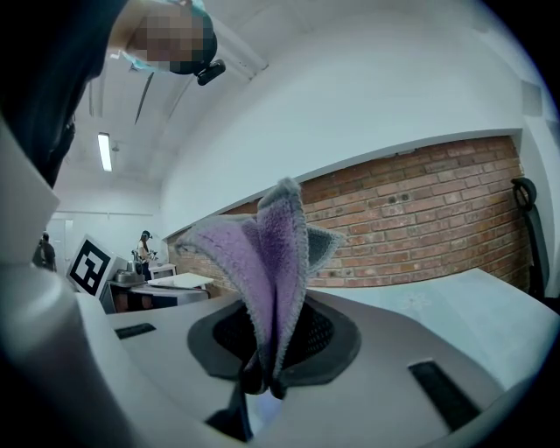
please estimate depth for point column 353, row 182
Answer in millimetres. Number only. -> 665
please estimate depth for point column 255, row 165
Answer in millimetres. Number only. -> 887
please estimate depth for point column 170, row 249
Answer in millimetres. Number only. -> 2649
please estimate depth for point column 306, row 112
Answer in millimetres. Number only. -> 663
please estimate depth for point column 283, row 154
Answer in millimetres. Number only. -> 753
please estimate depth for point column 380, row 257
Answer in millimetres. Number only. -> 573
Let me know the depth of point column 178, row 163. Answer in millimetres. Number only. -> 2066
